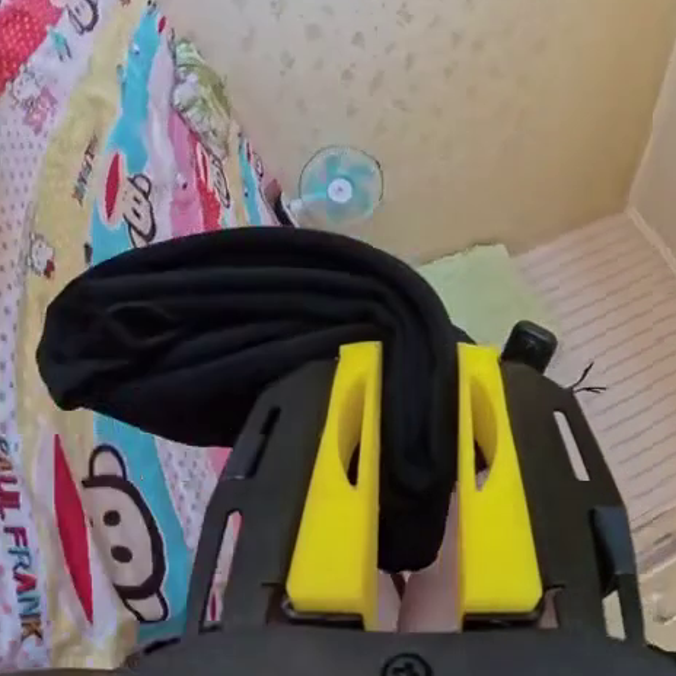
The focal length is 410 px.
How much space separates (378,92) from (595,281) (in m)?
1.86

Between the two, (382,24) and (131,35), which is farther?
(382,24)

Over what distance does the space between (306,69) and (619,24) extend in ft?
4.68

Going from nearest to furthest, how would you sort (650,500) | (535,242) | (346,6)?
(346,6)
(650,500)
(535,242)

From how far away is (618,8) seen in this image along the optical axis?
45.82 inches

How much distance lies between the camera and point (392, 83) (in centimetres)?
144.3

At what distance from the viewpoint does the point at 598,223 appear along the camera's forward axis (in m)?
2.46

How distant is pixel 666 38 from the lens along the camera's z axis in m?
1.27

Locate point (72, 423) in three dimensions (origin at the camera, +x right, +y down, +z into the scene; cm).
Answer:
(-27.6, 8.1, 37.6)

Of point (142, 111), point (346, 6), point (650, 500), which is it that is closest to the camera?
point (142, 111)

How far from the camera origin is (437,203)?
2040mm

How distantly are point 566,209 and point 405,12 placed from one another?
1.69 m

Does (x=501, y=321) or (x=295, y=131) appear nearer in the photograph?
(x=295, y=131)

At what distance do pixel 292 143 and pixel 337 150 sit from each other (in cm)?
23.5

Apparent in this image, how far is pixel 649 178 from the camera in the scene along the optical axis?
2.06 m

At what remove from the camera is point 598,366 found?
83.72 inches

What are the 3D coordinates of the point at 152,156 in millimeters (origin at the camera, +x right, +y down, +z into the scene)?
(-387, -358, 757)

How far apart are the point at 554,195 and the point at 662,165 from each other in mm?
769

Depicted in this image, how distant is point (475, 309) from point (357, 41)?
1507 mm

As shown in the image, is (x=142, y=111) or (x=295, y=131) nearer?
(x=142, y=111)

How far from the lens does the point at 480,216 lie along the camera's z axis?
86.33 inches

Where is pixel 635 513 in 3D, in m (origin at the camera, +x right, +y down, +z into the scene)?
(1.639, 1.008, 1.763)

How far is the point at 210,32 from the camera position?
1126mm
